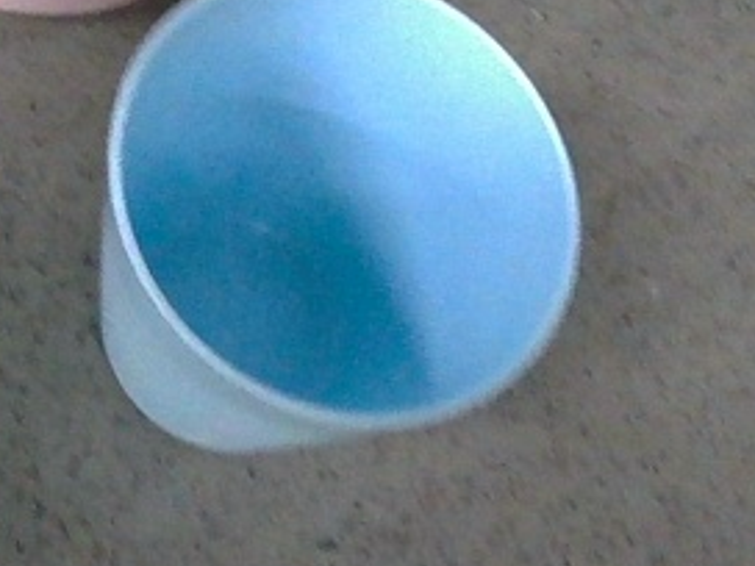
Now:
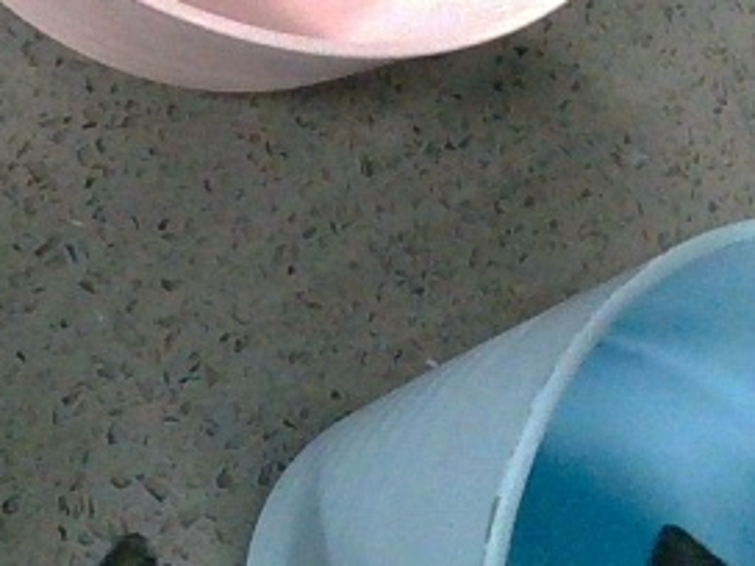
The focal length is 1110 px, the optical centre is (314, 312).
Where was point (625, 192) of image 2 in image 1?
hidden
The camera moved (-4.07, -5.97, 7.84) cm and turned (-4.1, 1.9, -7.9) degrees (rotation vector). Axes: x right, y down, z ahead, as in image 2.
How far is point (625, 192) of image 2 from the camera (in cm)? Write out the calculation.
Same point in image 1: hidden, so can't triangulate
Depth ≈ 19.9 cm
